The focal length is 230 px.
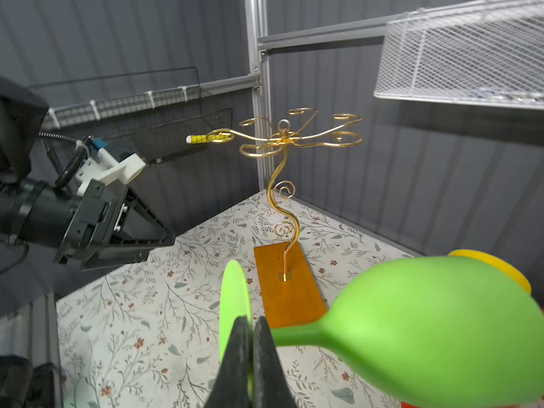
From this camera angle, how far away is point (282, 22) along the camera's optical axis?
2.108ft

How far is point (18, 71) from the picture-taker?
1.237ft

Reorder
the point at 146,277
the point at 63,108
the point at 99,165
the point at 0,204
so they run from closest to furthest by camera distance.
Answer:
the point at 0,204 < the point at 99,165 < the point at 63,108 < the point at 146,277

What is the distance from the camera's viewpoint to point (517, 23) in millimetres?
323

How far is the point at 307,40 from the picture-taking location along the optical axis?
58.2 cm

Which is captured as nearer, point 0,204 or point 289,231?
point 0,204

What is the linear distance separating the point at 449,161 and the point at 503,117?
0.101m

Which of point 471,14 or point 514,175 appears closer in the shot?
point 471,14

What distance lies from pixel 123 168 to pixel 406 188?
0.602 meters

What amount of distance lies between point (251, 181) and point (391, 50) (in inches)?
23.84

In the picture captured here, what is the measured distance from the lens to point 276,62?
70.5cm

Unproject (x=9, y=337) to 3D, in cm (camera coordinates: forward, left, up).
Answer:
(44.3, 56.2, -26.8)

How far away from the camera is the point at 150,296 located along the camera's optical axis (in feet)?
1.701

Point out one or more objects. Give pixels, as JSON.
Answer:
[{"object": "green wine glass", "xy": [432, 328]}]

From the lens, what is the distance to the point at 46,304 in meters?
0.506

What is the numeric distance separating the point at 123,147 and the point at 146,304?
14.67 inches

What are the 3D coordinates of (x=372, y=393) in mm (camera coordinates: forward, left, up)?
(372, -151, -271)

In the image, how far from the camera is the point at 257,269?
0.555 meters
